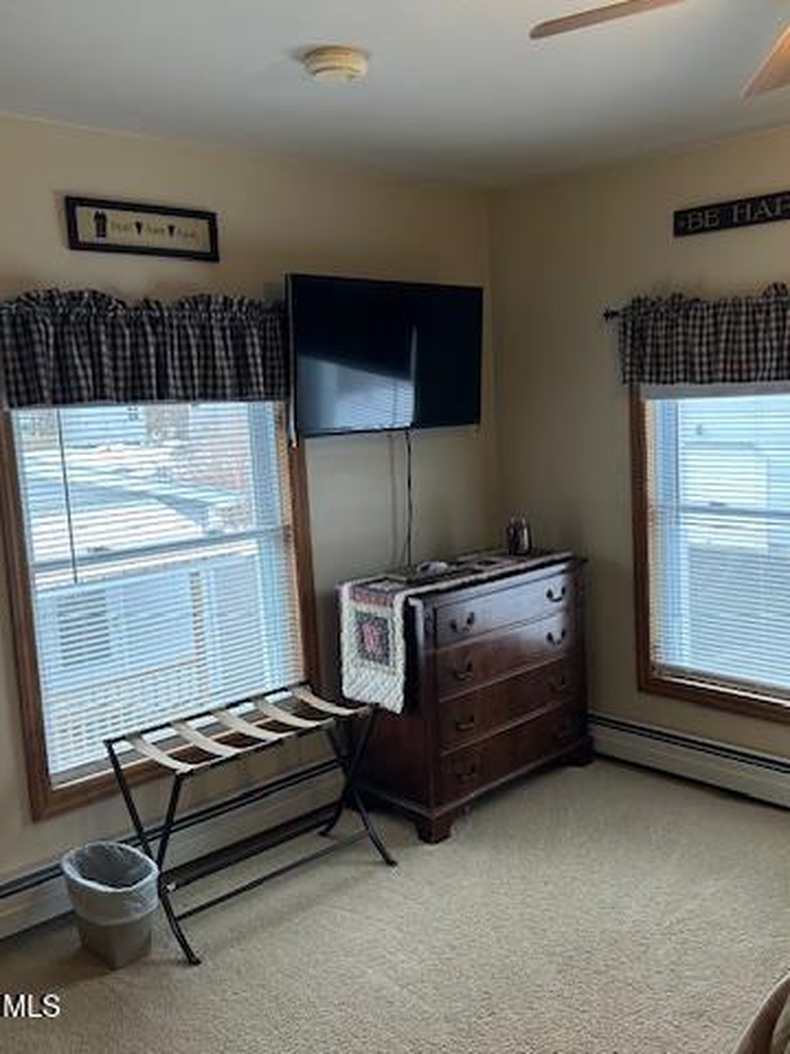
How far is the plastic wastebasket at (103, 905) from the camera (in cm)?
281.0
